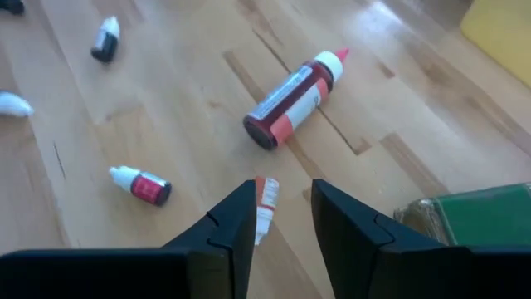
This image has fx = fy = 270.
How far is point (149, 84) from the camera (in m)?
0.25
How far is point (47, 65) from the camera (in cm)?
25.4
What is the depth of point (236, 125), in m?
0.23
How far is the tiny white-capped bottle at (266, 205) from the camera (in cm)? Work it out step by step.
Physical size: about 4.1 cm
Opposite edges: (266, 234), (267, 178)
Apparent size = sqrt((267 - 266)^2 + (234 - 178)^2) = 56 px
Distance from the camera = focal length * physical size / apparent size = 270 * 4.1 / 56 = 19.8 cm
